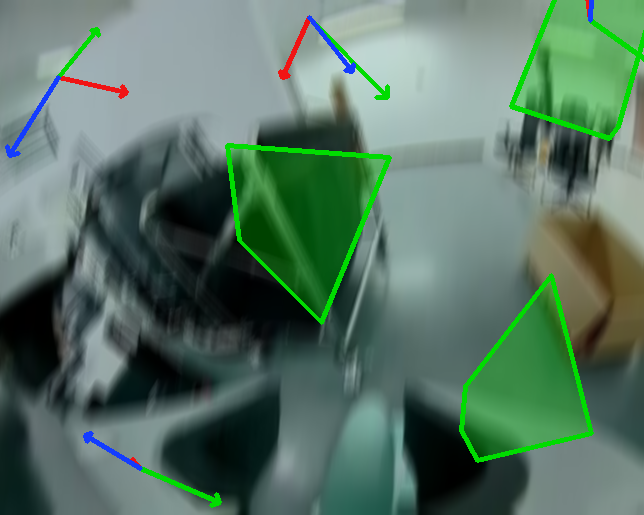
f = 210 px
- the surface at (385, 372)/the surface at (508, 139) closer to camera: The surface at (385, 372)
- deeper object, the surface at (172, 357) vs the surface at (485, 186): The surface at (485, 186)
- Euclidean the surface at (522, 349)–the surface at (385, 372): 55.6 centimeters
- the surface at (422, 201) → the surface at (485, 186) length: 76.1 centimeters
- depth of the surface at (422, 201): 178.1 centimeters
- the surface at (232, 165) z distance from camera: 39.4 centimeters
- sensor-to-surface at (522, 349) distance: 53.1 centimeters
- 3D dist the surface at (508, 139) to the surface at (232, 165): 377.3 centimeters
